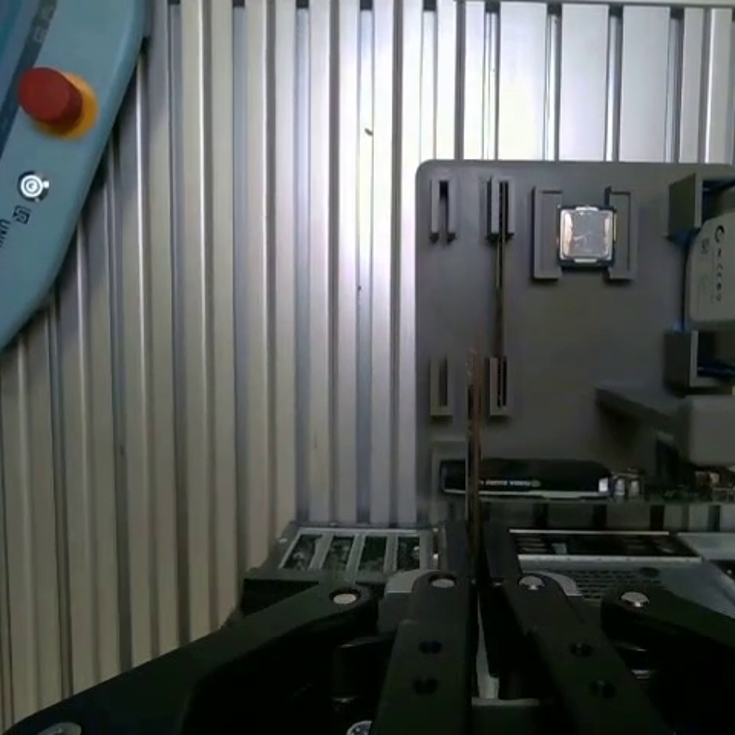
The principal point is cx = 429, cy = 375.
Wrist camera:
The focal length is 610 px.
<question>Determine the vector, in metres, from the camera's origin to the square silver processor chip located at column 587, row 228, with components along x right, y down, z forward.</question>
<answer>(0.096, -0.089, 0.370)</answer>
